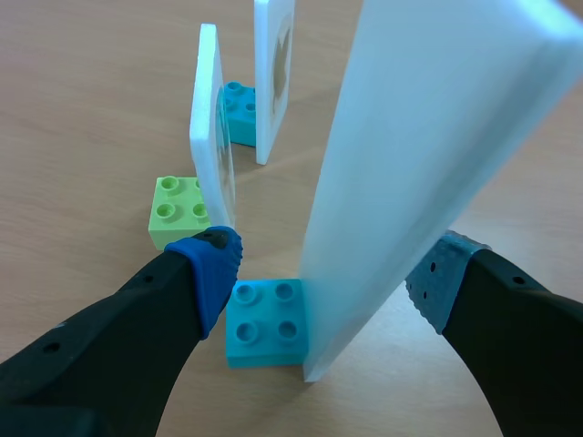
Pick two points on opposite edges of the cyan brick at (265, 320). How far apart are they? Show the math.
Real span ≈ 3.5 cm
Edges: (263, 280), (268, 366)
Span in pixels = √((268 - 263)² + (366 - 280)²) = 86 px
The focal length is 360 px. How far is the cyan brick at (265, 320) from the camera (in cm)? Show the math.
Distance = focal length · real span / span in pixels = 360 · 3.5 / 86 = 14.7 cm
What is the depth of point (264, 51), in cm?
15.3
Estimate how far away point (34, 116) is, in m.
0.207
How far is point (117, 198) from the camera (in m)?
0.185
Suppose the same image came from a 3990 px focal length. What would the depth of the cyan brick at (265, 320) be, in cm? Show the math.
Distance = focal length · real span / span in pixels = 3990 · 3.5 / 86 = 162.4 cm
